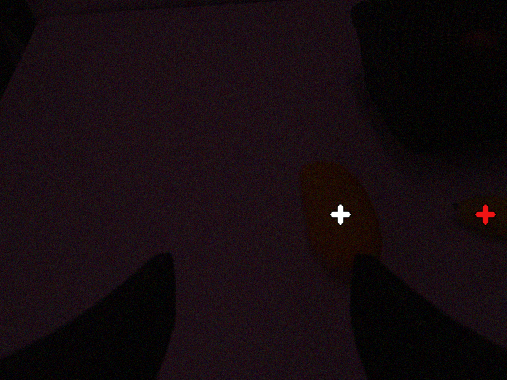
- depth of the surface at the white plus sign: 0.355 m
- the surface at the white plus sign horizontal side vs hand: right
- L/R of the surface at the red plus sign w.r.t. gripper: right
